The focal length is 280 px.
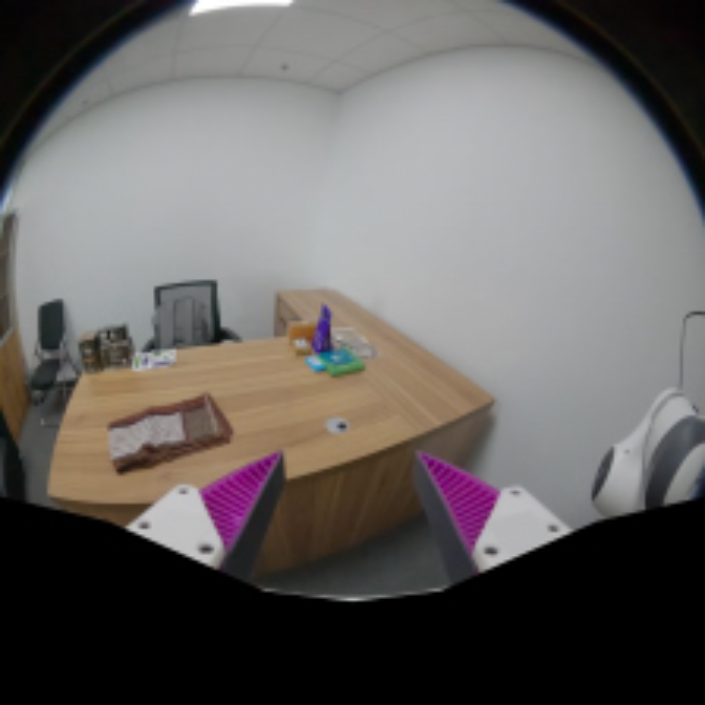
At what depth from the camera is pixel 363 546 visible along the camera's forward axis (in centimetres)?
110.6

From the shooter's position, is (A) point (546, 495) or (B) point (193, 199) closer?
(A) point (546, 495)

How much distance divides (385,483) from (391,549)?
0.62 metres

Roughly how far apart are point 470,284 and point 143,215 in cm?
215.1

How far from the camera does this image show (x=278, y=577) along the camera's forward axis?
0.87 m

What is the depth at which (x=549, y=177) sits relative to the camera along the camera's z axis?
672 mm

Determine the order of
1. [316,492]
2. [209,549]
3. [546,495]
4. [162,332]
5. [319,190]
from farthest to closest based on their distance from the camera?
[319,190] > [162,332] > [546,495] > [316,492] > [209,549]

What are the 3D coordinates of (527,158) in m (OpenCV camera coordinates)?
(0.705, -0.780, 0.717)

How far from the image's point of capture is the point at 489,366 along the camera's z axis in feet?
3.65

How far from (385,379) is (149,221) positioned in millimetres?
1932

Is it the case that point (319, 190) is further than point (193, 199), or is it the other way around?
point (319, 190)

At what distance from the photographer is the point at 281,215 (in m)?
1.96

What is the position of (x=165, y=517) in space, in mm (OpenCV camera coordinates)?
(-67, 60, 66)

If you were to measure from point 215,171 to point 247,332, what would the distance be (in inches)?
53.86

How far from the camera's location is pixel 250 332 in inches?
88.51

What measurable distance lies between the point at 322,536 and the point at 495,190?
5.039ft

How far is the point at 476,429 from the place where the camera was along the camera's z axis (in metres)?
1.07

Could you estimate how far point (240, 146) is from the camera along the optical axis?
148.8 centimetres

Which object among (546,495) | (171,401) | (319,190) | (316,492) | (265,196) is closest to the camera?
(316,492)

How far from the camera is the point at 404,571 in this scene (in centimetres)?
97.8

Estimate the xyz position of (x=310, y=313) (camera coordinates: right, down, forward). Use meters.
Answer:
(-0.249, -0.223, 1.577)

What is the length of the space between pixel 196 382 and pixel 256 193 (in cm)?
162.5

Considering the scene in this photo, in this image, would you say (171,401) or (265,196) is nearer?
(171,401)
